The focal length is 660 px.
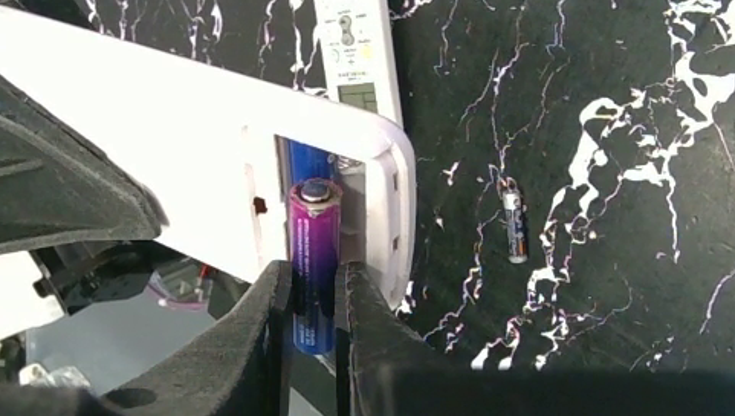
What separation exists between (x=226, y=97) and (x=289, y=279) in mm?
40

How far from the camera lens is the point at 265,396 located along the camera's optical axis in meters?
0.102

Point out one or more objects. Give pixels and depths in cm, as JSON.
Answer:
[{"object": "purple battery", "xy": [317, 224], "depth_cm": 13.3}, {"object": "dark battery", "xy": [514, 224], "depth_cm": 38.4}]

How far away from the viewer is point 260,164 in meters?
0.140

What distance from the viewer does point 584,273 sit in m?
0.373

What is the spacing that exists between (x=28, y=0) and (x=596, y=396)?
198mm

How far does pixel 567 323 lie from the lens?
38.9cm

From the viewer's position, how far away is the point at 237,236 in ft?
0.512

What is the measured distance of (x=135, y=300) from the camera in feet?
2.349

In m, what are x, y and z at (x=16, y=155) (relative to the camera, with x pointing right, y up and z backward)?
(-0.093, 0.014, -0.172)

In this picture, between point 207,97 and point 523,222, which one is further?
point 523,222

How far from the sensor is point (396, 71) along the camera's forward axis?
0.412m

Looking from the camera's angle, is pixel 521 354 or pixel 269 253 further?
pixel 521 354

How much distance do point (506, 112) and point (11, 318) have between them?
1.202 ft

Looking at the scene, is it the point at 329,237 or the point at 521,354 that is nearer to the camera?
the point at 329,237

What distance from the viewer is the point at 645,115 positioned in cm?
32.9

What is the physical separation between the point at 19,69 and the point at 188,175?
0.178 ft

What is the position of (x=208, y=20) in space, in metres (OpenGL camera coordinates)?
(-0.123, 0.145, -0.507)
